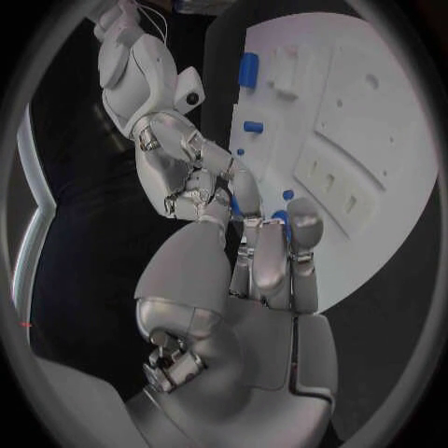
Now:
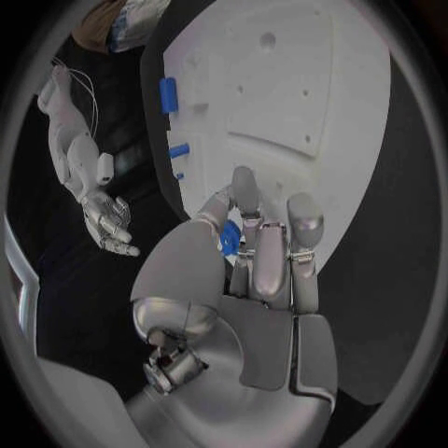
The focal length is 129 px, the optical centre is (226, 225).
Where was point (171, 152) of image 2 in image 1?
[244, 125]
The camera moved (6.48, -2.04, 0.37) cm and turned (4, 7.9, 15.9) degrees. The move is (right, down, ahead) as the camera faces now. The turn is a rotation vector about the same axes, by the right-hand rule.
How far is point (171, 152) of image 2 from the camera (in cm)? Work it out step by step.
Same point in image 1: (244, 125)
Lens distortion: too large to triangulate
Estimated depth ≈ 20.5 cm
